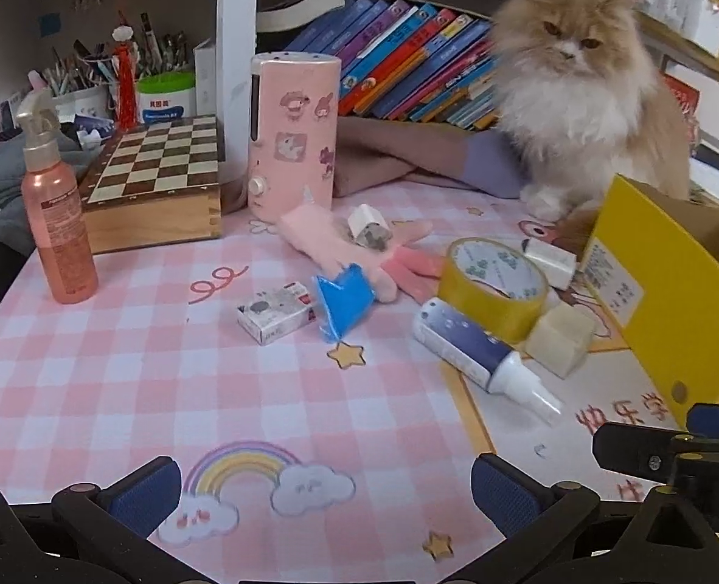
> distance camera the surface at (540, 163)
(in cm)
51.4 centimeters or so.
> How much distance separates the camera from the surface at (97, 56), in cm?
Around 58.6 centimeters.
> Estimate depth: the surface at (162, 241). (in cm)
Around 38.8 centimeters.
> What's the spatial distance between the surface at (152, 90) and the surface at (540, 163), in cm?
They're about 53.0 centimeters apart.
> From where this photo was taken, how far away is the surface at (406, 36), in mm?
590 millimeters or so.
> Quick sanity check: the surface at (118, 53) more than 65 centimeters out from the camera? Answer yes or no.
No.
